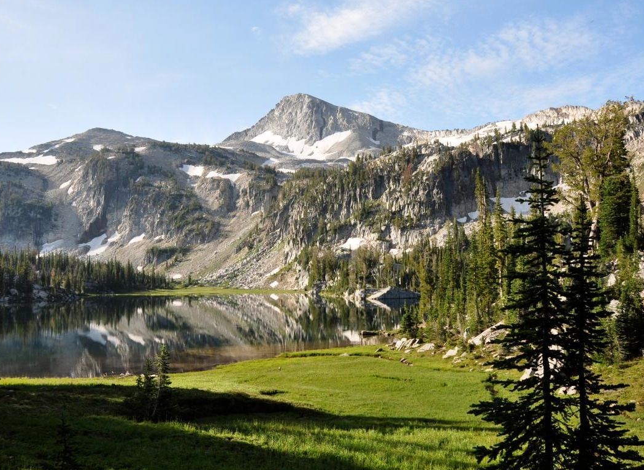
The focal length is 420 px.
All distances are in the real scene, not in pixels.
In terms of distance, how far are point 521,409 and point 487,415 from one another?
31.6 inches

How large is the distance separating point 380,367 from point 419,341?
2069 cm

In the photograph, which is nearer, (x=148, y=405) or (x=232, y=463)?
(x=232, y=463)

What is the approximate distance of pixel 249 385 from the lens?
4337 centimetres

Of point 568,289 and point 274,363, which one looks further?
point 274,363

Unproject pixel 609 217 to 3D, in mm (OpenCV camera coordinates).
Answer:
(46913, -2887, 68300)

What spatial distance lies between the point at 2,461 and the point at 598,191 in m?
63.9

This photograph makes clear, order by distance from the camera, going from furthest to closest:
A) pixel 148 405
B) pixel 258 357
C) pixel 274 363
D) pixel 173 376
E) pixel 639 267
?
pixel 258 357, pixel 274 363, pixel 173 376, pixel 639 267, pixel 148 405

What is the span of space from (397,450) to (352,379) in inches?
1084

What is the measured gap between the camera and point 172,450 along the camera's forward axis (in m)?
19.0

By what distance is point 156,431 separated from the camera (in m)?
22.5

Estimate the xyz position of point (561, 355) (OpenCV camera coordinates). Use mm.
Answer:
(5479, 2749, 9675)

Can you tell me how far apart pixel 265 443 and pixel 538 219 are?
54.9 ft

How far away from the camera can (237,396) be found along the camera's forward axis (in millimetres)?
32627

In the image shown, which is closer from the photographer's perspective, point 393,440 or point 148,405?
point 393,440

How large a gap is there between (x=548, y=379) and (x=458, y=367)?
45.7m

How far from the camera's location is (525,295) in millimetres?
10443

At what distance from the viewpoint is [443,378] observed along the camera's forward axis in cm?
4536

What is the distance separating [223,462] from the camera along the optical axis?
17742 mm

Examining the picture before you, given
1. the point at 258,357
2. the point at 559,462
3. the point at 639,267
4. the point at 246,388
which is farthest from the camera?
the point at 258,357

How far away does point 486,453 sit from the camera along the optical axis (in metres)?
9.27

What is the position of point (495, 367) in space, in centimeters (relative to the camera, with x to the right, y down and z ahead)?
(451, 345, 1099)

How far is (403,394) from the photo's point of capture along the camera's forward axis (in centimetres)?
3848
